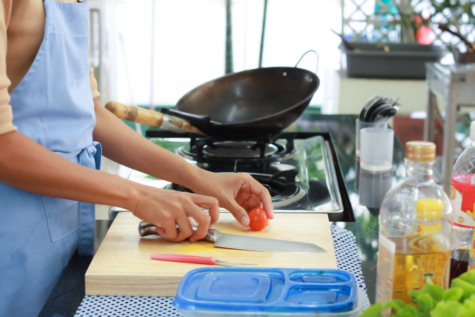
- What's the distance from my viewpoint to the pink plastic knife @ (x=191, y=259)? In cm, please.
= 99.2
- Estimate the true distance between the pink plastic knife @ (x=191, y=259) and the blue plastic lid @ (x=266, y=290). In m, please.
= 0.160
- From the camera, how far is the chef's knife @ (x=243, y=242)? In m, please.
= 1.048
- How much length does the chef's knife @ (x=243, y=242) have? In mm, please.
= 299
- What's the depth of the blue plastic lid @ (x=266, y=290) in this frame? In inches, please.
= 34.5
